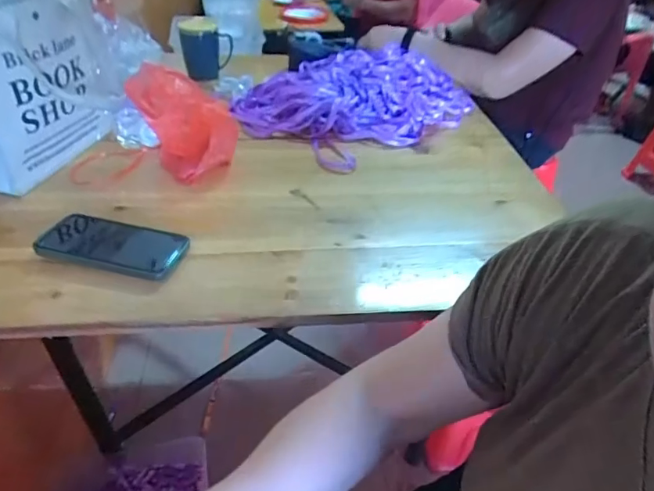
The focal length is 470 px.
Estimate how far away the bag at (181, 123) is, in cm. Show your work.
Edges: (146, 63), (204, 175)
Physical size: about 18.3 cm
Size in pixels = sqrt((204 - 146)^2 + (175 - 63)^2) = 126 px
Depth = focal length * physical size / size in pixels = 470 * 18.3 / 126 = 68.3 cm
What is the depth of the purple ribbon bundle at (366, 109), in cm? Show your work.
Edges: (248, 134), (429, 62)
Physical size: about 36.4 cm
Size in pixels = sqrt((429 - 248)^2 + (134 - 62)^2) = 195 px
Depth = focal length * physical size / size in pixels = 470 * 36.4 / 195 = 87.7 cm
